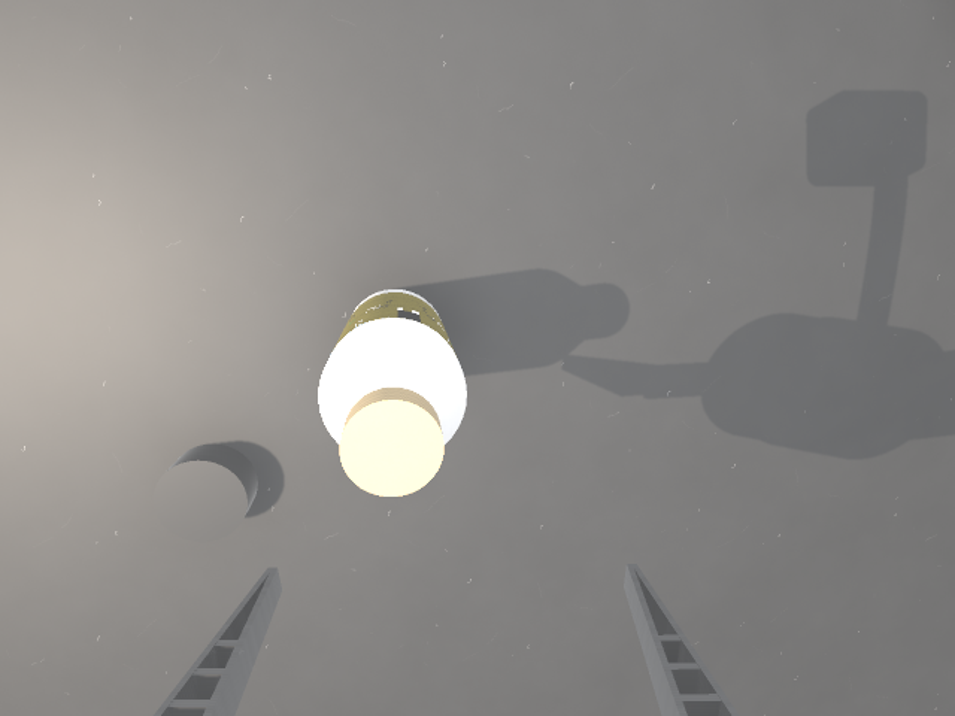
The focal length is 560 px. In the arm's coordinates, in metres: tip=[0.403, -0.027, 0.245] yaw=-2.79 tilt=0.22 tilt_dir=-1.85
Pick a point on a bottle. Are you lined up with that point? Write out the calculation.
Bottle: at (393, 418)
Where the gripper would land: (423, 383)
Gap right in the picture ≈ -0.014 m
Gap up in the picture ≈ 0.038 m (measured parallel to the ground, though from here the point appears below the landing spot)
Picture right, in the arm's axes = (cos(yaw), sin(yaw)) = (cos(-2.79), sin(-2.79)) = (-0.939, -0.344)
Picture up, in the arm's axes = (-sin(yaw), cos(yaw)) = (0.344, -0.939)
Move = gap right × picture right + gap up × picture up = -0.014 × (-0.939, -0.344) + 0.038 × (0.344, -0.939) = (0.026, -0.031) m
Target = tip + move = (0.403, -0.027) + (0.026, -0.031) = (0.429, -0.058) m
Length of the move = √(0.026² + (-0.031)²) = 0.040 m
Lined up (within 0.02 m)? 0.040 ≥ 0.02, so no
